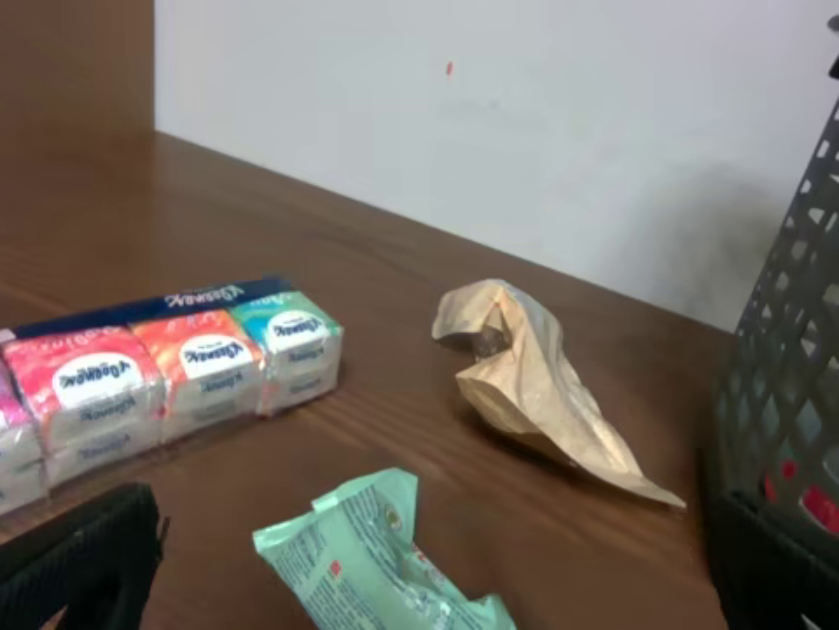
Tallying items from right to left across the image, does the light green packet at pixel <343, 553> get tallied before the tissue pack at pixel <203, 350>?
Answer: yes
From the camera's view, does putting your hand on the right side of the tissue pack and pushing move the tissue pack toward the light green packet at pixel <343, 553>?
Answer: no
